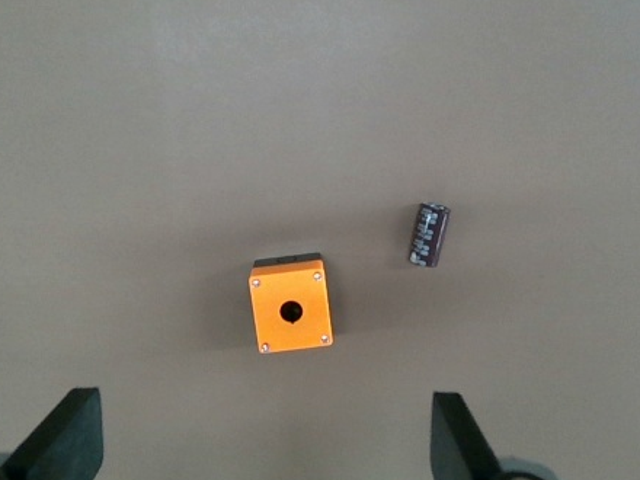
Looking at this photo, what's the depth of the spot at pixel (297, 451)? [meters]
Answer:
Around 0.648 m.
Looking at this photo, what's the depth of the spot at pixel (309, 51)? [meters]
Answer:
Around 0.545 m.
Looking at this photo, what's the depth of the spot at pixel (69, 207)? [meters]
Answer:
Around 0.573 m.
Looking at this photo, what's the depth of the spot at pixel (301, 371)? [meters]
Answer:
Around 0.625 m.
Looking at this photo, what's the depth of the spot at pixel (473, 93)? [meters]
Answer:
Around 0.561 m.
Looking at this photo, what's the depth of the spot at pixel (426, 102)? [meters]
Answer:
Around 0.561 m.
